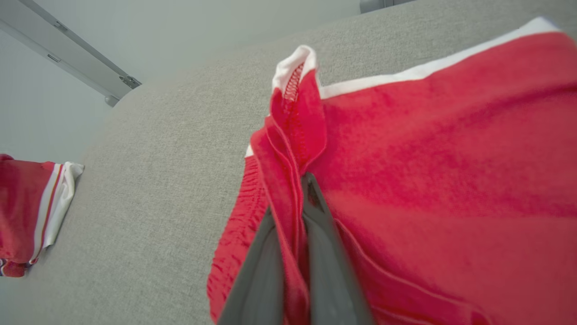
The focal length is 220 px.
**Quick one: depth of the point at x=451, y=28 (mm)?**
166 mm.

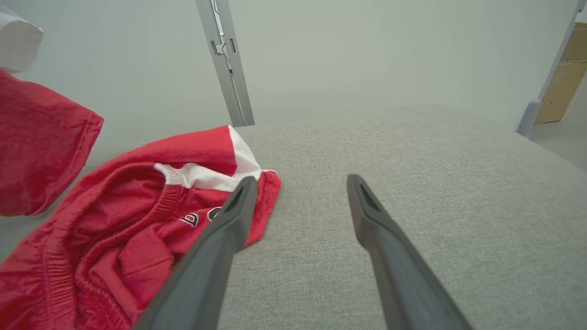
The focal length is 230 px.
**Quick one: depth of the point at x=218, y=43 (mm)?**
626 mm.

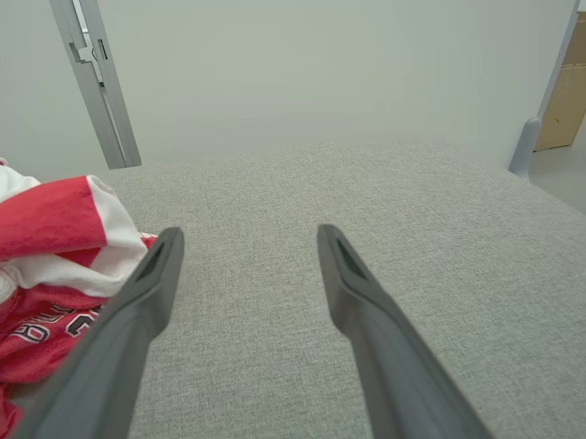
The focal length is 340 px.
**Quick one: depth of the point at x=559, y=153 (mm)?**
1341 mm.

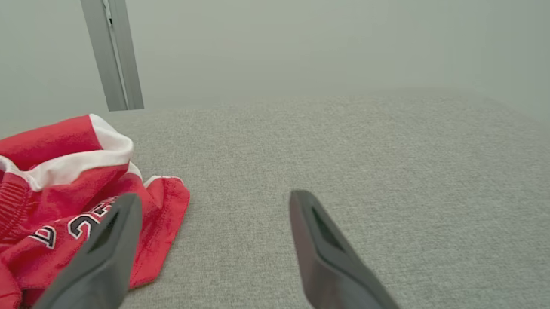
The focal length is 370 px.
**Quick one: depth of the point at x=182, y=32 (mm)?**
690 mm.

